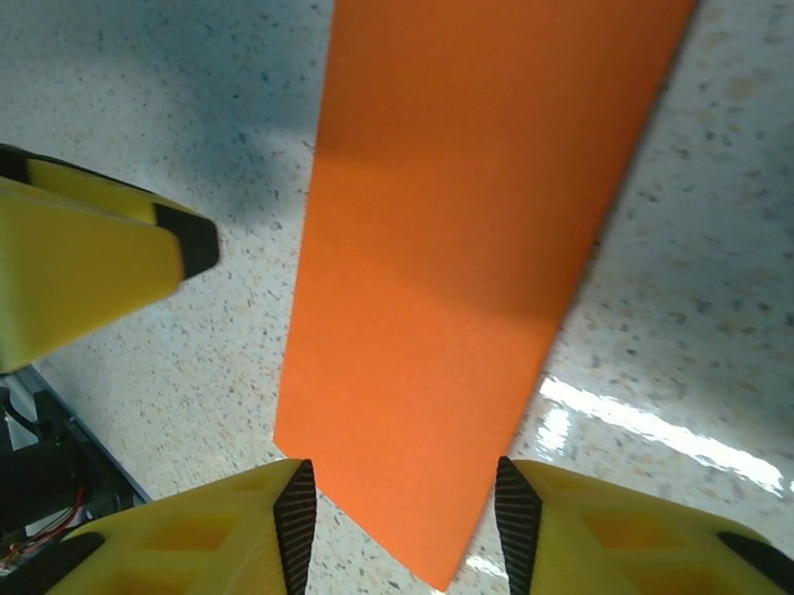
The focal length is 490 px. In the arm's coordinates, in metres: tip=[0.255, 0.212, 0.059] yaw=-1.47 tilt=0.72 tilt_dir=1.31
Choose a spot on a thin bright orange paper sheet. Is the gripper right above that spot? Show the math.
Thin bright orange paper sheet: pixel (480, 123)
Spot straight below the gripper: (527, 394)
Offset right in the picture ≈ -0.016 m
Offset up in the picture ≈ 0.072 m
Picture right, in the arm's axes = (cos(yaw), sin(yaw)) = (cos(-1.47), sin(-1.47)) = (0.101, -0.995)
Picture up, in the arm's axes = (-sin(yaw), cos(yaw)) = (0.995, 0.101)
Move = offset right × picture right + offset up × picture up = -0.016 × (0.101, -0.995) + 0.072 × (0.995, 0.101) = (0.070, 0.023) m
Target = tip + move = (0.255, 0.212) + (0.070, 0.023) = (0.325, 0.235) m
Distance to move = √(0.070² + 0.023²) = 0.074 m
Lined up (within 0.02 m)? 0.074 ≥ 0.02, so no
